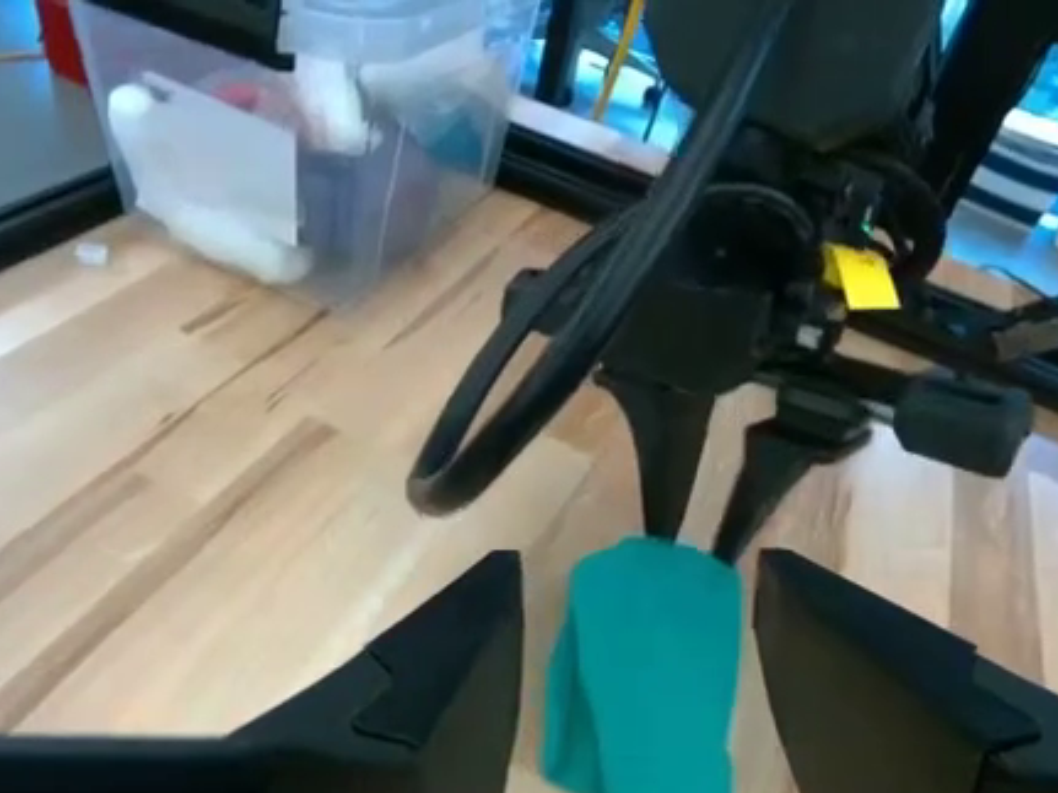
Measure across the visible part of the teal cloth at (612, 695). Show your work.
Physical span ≈ 7.1 cm
Edges: (548, 692), (732, 702)
Span in pixels = √((732 − 548)² + (702 − 692)²) = 184 px
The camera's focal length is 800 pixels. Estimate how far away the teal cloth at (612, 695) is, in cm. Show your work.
Depth = focal length × physical span / span in pixels = 800 × 7.1 / 184 = 30.9 cm
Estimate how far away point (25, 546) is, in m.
0.314
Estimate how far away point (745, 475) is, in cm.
30.2
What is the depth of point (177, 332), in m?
0.427
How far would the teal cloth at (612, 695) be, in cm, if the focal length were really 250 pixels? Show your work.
Depth = focal length × physical span / span in pixels = 250 × 7.1 / 184 = 9.6 cm
